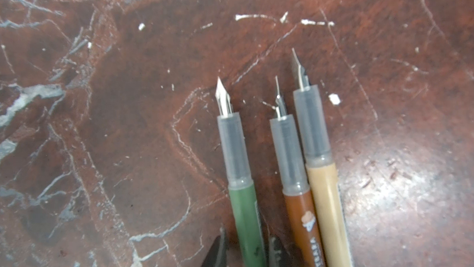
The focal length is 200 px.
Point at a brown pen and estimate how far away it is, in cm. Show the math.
Position in the image: (298, 196)
Edge pixels: (284, 198), (310, 192)
Size in the image = √((310 - 284)² + (198 - 192)²) = 27 px
Real size ≈ 1.1 cm
Distance = focal length · real size / size in the image = 200 · 1.1 / 27 = 8.1 cm
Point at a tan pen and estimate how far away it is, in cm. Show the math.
Position in the image: (321, 171)
Edge pixels: (309, 184), (337, 178)
Size in the image = √((337 - 309)² + (184 - 178)²) = 29 px
Real size ≈ 1.2 cm
Distance = focal length · real size / size in the image = 200 · 1.2 / 29 = 8.3 cm
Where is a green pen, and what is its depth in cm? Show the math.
Position in the image: (239, 175)
Edge pixels: (229, 198), (255, 193)
Size in the image = √((255 - 229)² + (198 - 193)²) = 26 px
Real size ≈ 1.2 cm
Distance = focal length · real size / size in the image = 200 · 1.2 / 26 = 9.2 cm
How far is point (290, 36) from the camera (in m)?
0.088
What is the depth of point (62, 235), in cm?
11.6
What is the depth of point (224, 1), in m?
0.091
